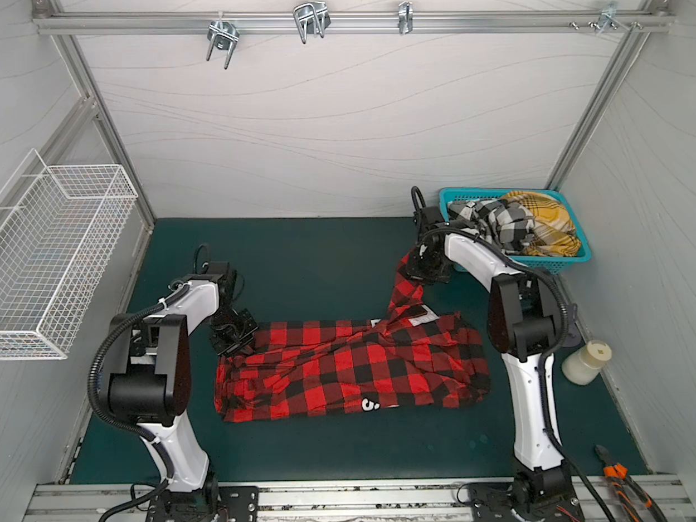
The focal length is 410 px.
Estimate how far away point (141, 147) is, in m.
1.078
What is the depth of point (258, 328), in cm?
85.4
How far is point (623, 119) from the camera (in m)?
0.934
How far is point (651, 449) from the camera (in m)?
0.863
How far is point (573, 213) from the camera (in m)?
1.114
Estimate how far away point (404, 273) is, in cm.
98.1
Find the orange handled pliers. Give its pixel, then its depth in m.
(610, 468), 0.783 m
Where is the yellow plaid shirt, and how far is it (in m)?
(554, 234), 1.069 m
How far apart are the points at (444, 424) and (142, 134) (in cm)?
101.0
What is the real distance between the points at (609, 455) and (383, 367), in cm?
46.9
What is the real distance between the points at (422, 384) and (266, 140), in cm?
71.8
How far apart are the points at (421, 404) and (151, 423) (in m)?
0.548
